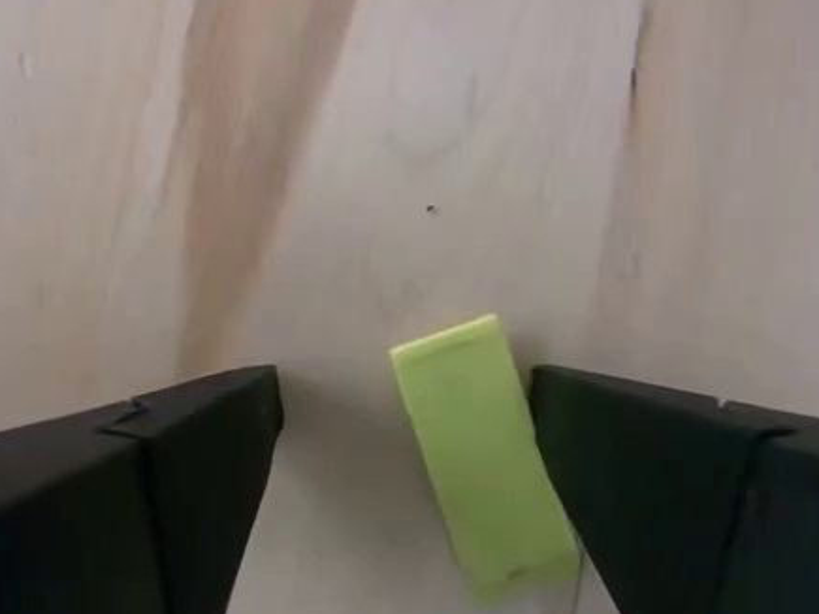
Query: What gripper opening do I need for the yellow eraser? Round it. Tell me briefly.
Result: 2cm, roughly.
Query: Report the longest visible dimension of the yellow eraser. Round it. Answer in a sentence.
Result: I make the yellow eraser about 5cm.
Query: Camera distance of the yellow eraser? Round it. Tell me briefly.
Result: Depth: 11cm.
